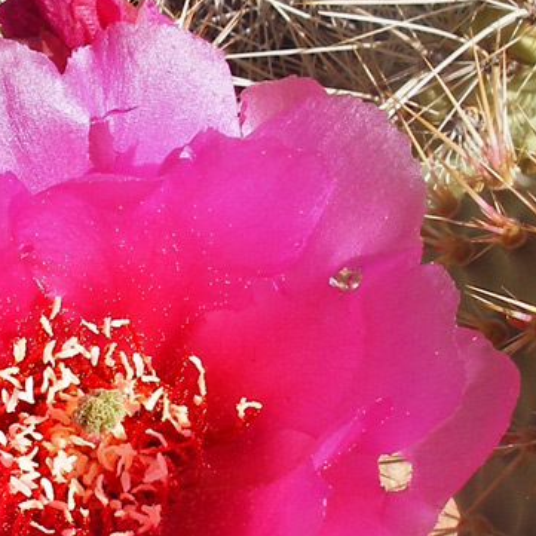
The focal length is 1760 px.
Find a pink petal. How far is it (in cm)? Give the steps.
Pixel: (175, 232)
Edges: (34, 270), (330, 193)
Size in pixels = √((330 − 34)² + (270 − 193)²) = 306 px
Actual size ≈ 3.0 cm
Distance from the camera = focal length × actual size ÷ size in pixels = 1760 × 3.0 ÷ 306 = 17.3 cm
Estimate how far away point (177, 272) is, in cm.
17.8
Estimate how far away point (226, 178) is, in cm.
16.4
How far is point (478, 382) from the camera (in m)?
0.158
